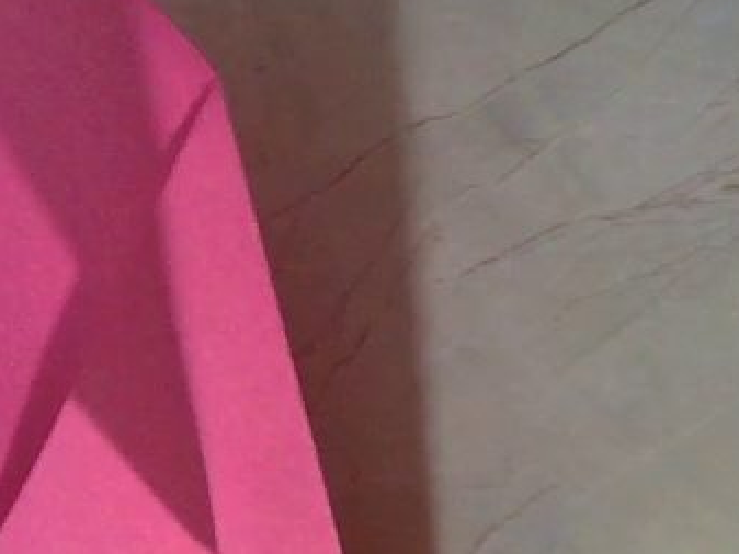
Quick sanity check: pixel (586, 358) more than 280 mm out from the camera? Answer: no
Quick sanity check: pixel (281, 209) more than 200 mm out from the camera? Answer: no
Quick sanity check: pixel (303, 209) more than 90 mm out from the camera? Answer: yes
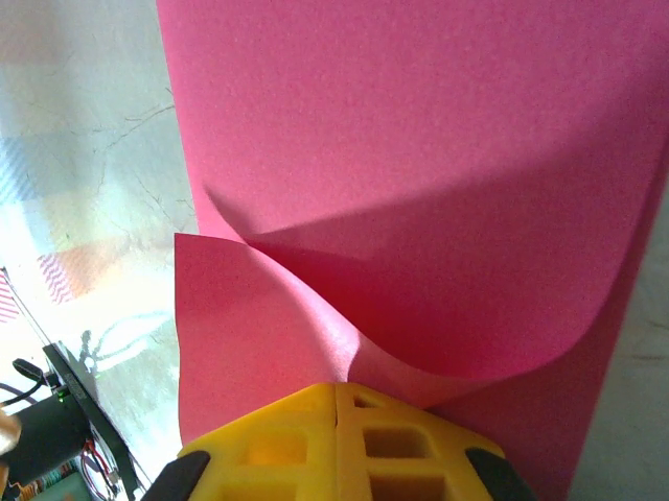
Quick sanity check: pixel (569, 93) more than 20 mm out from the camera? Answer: yes
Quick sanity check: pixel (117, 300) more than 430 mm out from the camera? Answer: no
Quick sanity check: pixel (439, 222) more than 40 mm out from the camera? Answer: yes
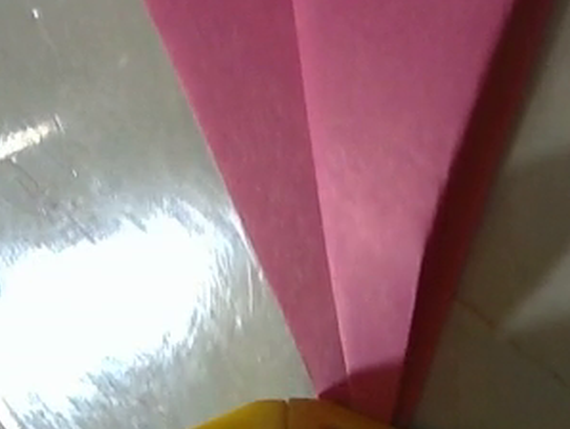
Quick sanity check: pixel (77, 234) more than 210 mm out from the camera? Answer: no
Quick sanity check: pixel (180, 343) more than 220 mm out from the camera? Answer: no
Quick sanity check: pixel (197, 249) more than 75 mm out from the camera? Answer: yes
